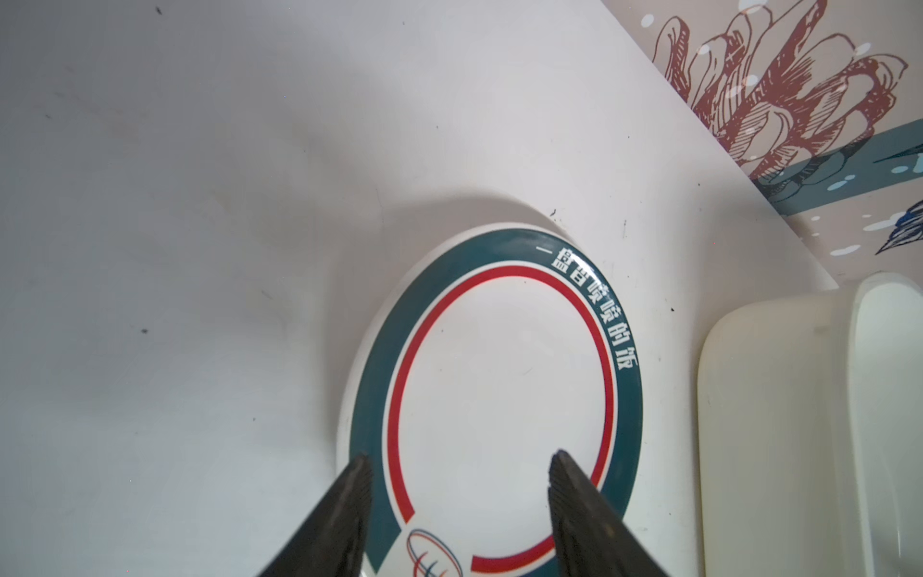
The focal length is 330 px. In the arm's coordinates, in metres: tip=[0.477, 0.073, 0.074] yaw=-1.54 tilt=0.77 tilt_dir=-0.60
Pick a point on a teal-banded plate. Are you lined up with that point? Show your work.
Teal-banded plate: pixel (499, 399)
Going straight down, the gripper lands at: (393, 423)
Gap right in the image ≈ 0.057 m
Gap up in the image ≈ 0.002 m
Image right, in the arm's axes = (cos(yaw), sin(yaw)) = (cos(-1.54), sin(-1.54)) = (0.031, -1.000)
Image up, in the arm's axes = (-sin(yaw), cos(yaw)) = (1.000, 0.031)
Move = gap right × image right + gap up × image up = 0.057 × (0.031, -1.000) + 0.002 × (1.000, 0.031) = (0.004, -0.057) m
Target = tip + move = (0.477, 0.073) + (0.004, -0.057) = (0.481, 0.016) m
Distance to move = √(0.004² + (-0.057)²) = 0.057 m
Lined up (within 0.02 m)? 0.057 ≥ 0.02, so no
